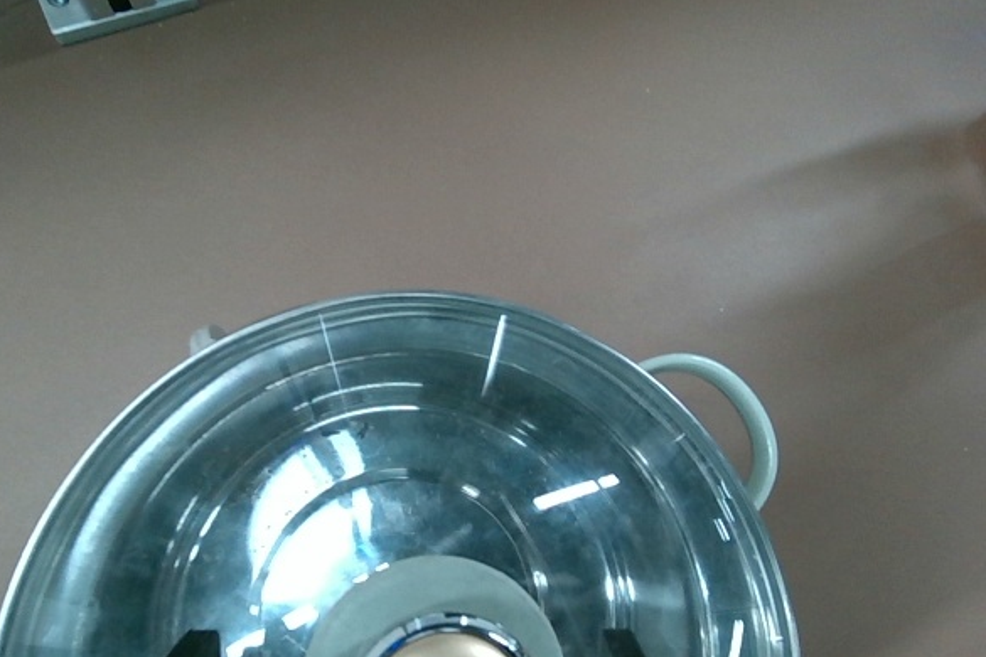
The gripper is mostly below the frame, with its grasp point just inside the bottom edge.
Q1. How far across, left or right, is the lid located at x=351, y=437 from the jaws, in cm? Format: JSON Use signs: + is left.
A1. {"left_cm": 2.1}

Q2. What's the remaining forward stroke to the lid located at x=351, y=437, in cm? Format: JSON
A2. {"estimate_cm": 4.5}

